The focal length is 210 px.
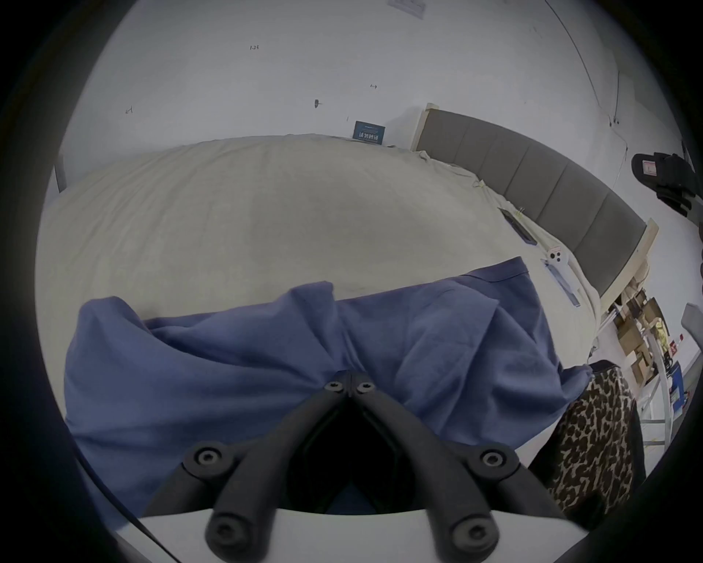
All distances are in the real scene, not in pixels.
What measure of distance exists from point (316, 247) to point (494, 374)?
0.194 meters

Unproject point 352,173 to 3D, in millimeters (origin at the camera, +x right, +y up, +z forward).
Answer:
(0, 229, 401)

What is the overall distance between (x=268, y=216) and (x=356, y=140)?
902 mm

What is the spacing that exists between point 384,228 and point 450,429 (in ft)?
0.767

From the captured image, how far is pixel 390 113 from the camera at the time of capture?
878 mm

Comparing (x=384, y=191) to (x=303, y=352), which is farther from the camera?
(x=384, y=191)

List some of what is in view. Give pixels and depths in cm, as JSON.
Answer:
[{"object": "shirt", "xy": [212, 365], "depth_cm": 9.9}]

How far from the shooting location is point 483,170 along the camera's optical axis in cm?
63.4

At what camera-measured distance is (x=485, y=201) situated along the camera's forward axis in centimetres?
52.3

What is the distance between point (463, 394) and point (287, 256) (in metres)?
0.186

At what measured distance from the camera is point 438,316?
0.137 meters

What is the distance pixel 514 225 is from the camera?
1.484ft

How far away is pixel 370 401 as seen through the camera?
7.7cm

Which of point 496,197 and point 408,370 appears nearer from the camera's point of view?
point 408,370

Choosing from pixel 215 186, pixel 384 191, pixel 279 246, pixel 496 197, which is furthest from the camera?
pixel 496 197

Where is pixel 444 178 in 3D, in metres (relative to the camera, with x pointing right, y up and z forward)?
(0.305, 0.342, 0.585)

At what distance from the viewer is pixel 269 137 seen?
68.7 centimetres

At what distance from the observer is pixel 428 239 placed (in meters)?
0.277
